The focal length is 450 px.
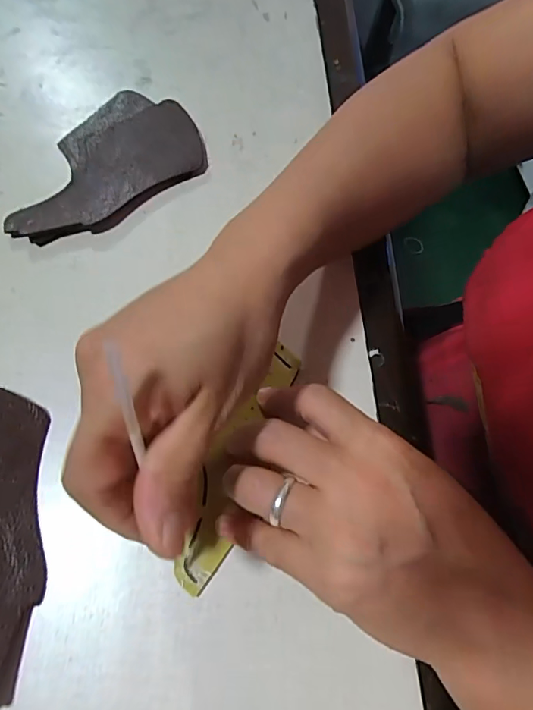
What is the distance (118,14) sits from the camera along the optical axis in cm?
40.7

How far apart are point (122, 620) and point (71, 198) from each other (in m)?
0.266

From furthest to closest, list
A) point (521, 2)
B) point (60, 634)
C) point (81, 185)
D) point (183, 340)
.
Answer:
point (81, 185) > point (521, 2) > point (60, 634) > point (183, 340)

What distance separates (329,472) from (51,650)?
15.5 cm

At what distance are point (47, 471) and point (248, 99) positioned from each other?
31.2 centimetres

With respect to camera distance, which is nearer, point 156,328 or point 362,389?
point 156,328

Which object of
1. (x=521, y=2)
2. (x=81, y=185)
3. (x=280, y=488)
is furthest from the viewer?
(x=81, y=185)

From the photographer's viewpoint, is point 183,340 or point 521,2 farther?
point 521,2

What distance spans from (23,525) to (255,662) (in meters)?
0.132

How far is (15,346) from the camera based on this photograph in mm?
274

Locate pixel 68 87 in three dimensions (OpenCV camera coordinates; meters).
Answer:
(-0.162, -0.218, 0.365)

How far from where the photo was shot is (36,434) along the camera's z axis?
24.7 cm

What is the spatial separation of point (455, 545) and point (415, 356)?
8.27 inches

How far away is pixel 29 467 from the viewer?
0.784 feet

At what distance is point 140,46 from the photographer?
38.9 cm

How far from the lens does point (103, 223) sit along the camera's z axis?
0.305 meters

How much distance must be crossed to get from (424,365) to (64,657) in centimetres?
29.8

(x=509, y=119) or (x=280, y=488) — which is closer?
(x=280, y=488)

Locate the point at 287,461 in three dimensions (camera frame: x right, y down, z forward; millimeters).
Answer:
(9, 46, 195)

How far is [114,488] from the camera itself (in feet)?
0.537

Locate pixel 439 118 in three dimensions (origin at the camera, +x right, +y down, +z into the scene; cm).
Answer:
(9.6, -13.1, 25.0)

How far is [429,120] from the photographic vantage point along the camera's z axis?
0.250 metres

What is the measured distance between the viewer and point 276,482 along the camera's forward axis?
19.4cm
